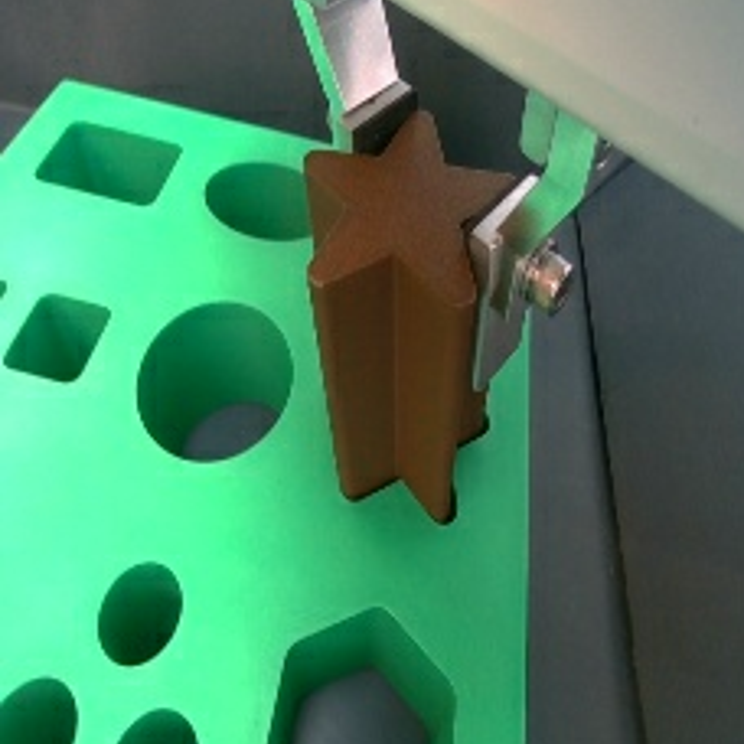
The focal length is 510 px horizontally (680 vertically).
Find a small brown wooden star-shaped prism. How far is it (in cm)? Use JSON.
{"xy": [393, 288], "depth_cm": 12.1}
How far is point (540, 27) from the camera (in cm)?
7.2
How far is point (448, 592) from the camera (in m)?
0.154
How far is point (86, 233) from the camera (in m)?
0.202
